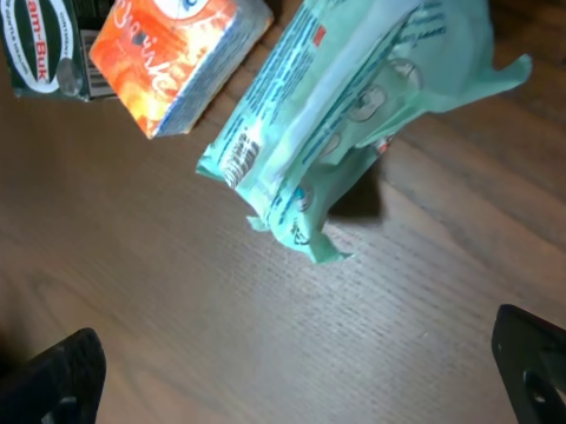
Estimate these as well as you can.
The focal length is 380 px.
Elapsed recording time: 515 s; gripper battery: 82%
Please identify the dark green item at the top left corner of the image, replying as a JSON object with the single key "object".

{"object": "Zam-Buk box"}

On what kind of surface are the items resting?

A brown wooden surface

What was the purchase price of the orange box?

The price of the orange box cannot be determined from the photograph.

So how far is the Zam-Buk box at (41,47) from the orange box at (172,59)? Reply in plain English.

The estimated distance from the orange box at (172,59) to the Zam-Buk box at (41,47) is 0.091 meters.

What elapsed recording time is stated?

515 s

